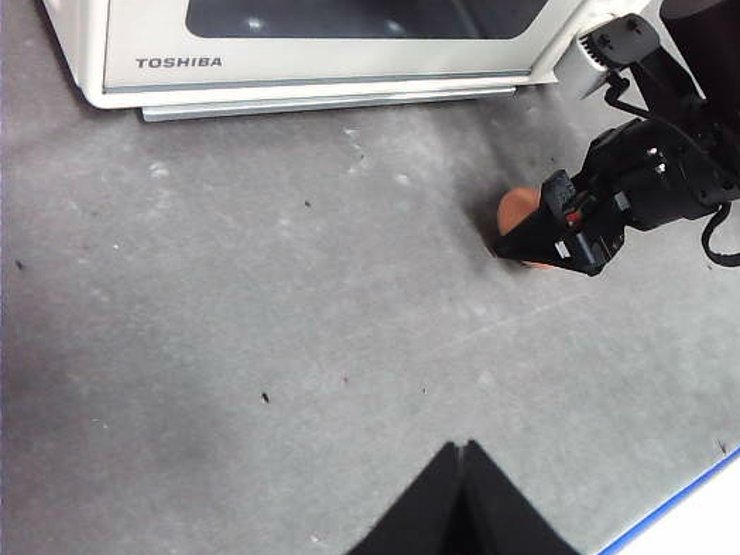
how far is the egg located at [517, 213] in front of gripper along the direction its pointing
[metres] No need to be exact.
Around 0.32 metres forward.

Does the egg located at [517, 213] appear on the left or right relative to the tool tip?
Confirmed: right.

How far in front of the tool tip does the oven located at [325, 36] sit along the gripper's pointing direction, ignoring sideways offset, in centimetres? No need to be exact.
About 27 centimetres, forward only.

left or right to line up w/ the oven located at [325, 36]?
Left, as far as I can tell.

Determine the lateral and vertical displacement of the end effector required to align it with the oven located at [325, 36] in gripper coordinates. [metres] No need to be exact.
Go 0.07 metres left and 0.09 metres up.

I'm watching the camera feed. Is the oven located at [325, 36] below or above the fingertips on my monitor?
The oven located at [325, 36] appears above the fingertips in the image.

